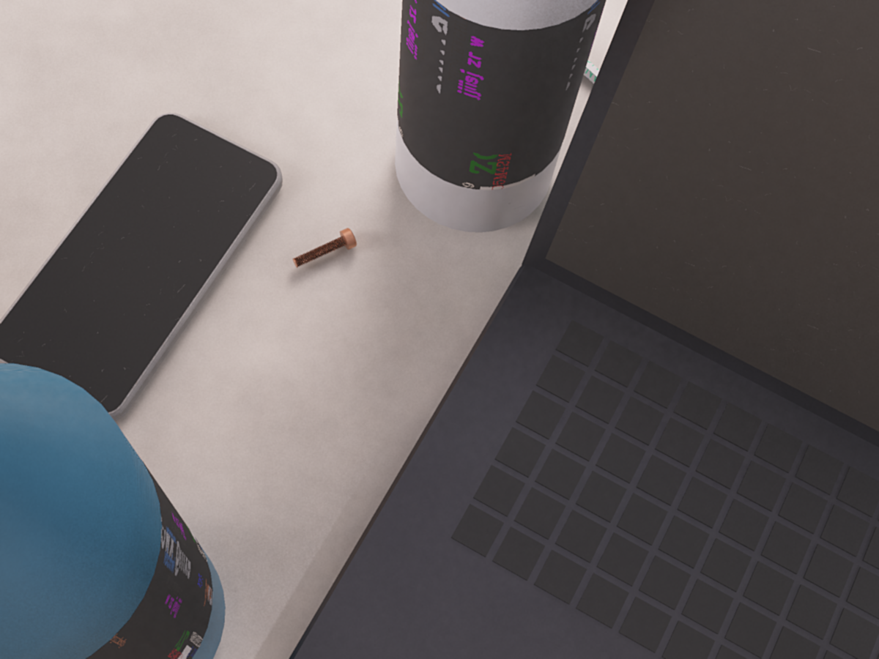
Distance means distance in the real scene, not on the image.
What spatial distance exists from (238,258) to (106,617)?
0.817ft

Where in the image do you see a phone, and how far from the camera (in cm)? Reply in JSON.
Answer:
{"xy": [140, 261], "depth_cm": 49.3}

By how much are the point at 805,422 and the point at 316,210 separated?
239 mm

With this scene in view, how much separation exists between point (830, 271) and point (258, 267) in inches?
9.64

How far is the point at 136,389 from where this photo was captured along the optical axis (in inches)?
18.54

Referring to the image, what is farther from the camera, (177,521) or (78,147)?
(78,147)

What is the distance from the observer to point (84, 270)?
0.489 meters

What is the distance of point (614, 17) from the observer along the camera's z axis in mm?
570

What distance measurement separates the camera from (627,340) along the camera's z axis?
488 millimetres

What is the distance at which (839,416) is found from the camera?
18.69 inches

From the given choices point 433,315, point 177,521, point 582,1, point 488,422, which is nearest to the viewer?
point 177,521

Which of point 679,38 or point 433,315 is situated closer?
point 679,38

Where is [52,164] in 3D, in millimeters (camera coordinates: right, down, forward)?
(-181, -77, 518)

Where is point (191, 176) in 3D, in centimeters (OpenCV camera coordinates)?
(-11.4, -7.1, 51.0)

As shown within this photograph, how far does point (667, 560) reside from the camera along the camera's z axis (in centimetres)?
45.2

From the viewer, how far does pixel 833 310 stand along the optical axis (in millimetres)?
438

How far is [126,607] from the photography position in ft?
0.949

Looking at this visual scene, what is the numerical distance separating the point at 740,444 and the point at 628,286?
82 millimetres
